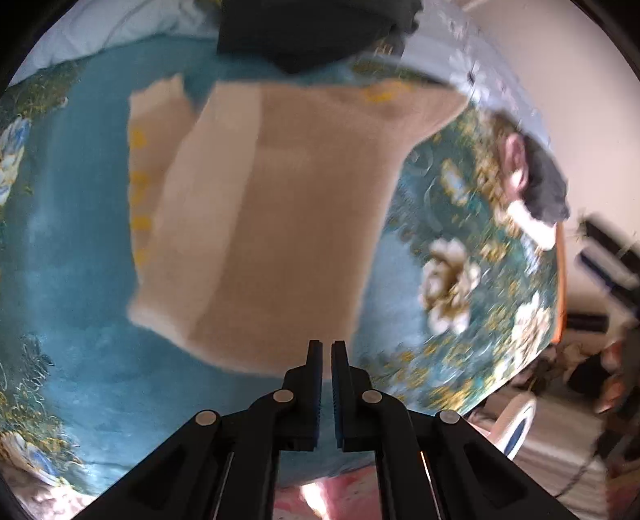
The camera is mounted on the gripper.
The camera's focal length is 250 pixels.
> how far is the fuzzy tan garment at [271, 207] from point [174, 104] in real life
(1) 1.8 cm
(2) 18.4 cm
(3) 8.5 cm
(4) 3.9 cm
2
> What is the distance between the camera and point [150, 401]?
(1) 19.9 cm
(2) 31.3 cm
1
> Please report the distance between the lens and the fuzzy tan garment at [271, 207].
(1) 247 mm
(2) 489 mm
1
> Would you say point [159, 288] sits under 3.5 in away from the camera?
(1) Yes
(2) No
2
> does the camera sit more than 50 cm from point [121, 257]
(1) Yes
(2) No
2
